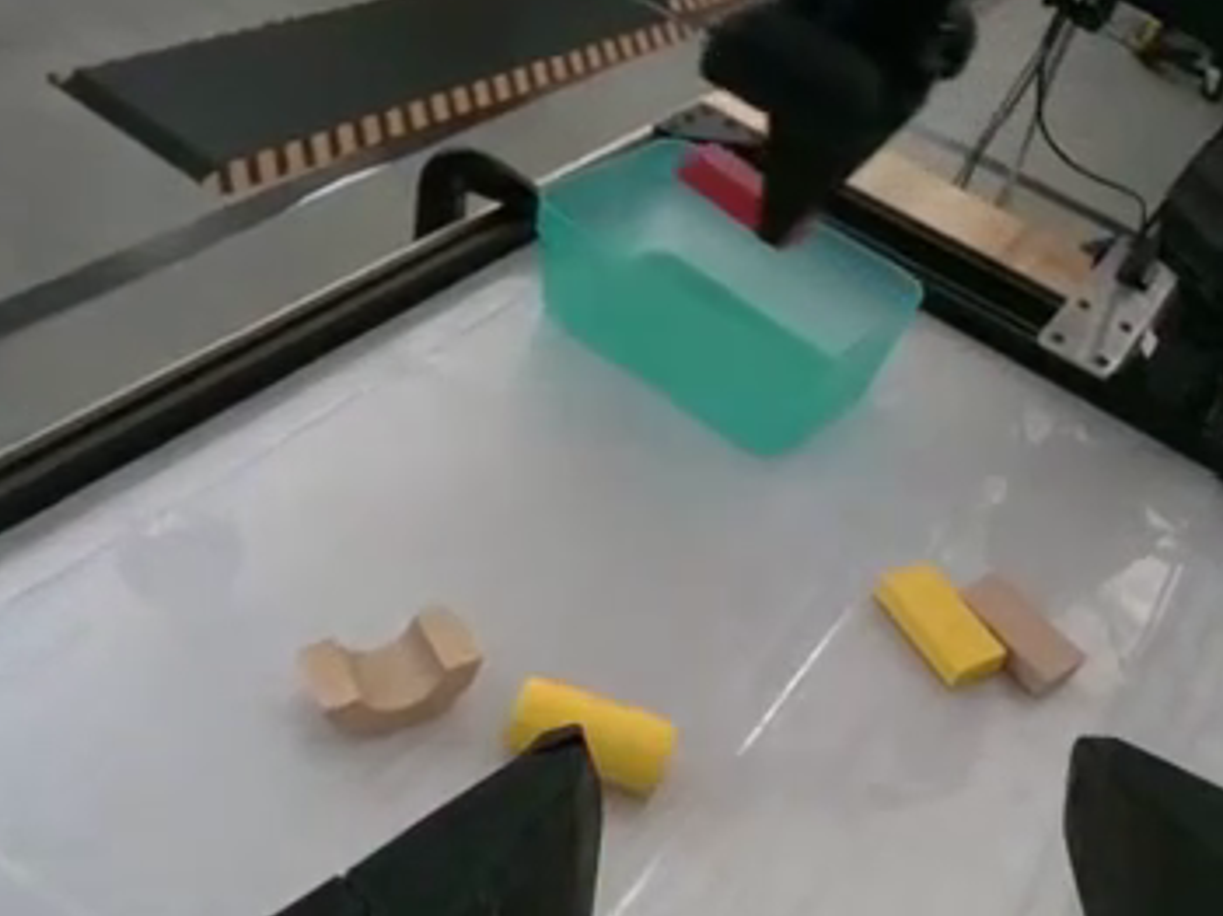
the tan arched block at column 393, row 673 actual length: 0.061 metres.
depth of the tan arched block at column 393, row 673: 0.428 metres.
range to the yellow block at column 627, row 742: 0.416 metres.
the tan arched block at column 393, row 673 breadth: 0.034 metres.
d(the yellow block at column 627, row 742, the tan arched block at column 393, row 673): 0.094 metres.
